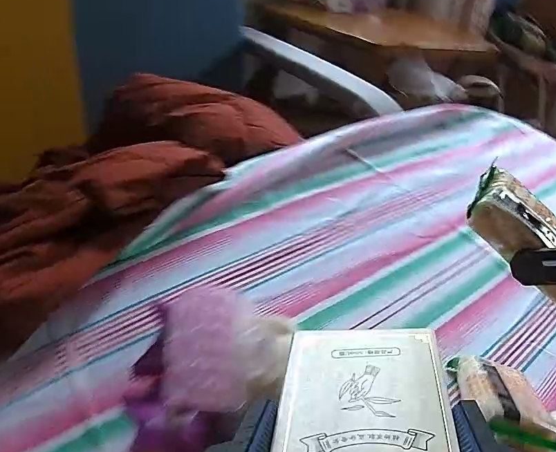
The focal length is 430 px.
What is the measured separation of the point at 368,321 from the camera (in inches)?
12.02

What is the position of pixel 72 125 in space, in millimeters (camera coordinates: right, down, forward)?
(-417, -212, 769)

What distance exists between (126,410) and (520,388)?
24.3 cm

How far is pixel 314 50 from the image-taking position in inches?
39.79

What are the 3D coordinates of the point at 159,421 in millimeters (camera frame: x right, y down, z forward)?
(-68, 101, 205)

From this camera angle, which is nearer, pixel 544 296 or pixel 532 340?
pixel 532 340

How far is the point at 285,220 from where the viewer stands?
39.1 cm

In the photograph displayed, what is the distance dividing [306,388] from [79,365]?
0.683 ft

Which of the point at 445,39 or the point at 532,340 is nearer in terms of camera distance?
the point at 532,340

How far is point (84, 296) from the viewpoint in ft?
1.011

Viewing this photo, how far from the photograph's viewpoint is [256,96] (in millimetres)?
1354

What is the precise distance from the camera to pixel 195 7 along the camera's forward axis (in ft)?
2.685

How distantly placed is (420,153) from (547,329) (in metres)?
0.282

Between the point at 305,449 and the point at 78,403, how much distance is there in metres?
0.206

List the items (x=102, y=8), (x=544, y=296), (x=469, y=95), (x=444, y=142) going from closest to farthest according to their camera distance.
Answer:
(x=544, y=296), (x=444, y=142), (x=102, y=8), (x=469, y=95)

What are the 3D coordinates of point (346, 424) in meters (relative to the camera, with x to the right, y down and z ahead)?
(0.017, 0.052, 0.102)

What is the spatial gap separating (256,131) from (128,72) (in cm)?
38.9

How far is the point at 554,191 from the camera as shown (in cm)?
48.3

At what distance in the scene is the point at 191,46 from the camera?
0.851m

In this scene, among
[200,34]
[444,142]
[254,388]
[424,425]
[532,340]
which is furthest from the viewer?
[200,34]

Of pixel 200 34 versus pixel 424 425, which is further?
pixel 200 34

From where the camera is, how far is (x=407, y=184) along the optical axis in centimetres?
45.3

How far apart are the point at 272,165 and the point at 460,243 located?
20.5 centimetres
